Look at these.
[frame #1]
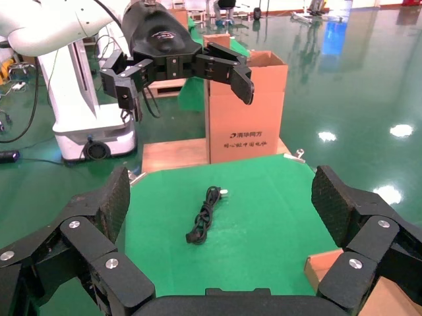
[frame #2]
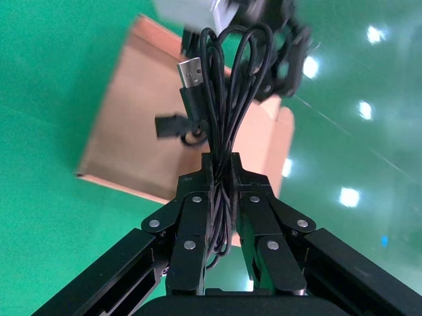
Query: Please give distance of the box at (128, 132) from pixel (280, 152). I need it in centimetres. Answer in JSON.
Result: {"value_cm": 31}
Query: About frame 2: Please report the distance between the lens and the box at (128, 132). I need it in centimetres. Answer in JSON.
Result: {"value_cm": 43}
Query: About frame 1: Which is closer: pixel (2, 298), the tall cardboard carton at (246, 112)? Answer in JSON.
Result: {"value": "pixel (2, 298)"}
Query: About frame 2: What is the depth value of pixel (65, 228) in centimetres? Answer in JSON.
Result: {"value_cm": 39}
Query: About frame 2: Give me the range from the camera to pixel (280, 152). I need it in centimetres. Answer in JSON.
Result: {"value_cm": 59}
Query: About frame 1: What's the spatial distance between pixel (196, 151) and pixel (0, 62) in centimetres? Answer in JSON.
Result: {"value_cm": 299}
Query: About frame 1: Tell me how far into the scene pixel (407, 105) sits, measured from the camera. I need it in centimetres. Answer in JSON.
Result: {"value_cm": 248}
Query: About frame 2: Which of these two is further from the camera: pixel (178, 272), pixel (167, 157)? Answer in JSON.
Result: {"value": "pixel (167, 157)"}
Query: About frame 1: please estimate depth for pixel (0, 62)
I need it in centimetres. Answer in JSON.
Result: {"value_cm": 343}
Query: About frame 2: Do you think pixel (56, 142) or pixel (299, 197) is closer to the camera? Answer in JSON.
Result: {"value": "pixel (56, 142)"}
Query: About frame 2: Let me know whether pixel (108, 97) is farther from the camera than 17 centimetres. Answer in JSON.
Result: {"value": true}
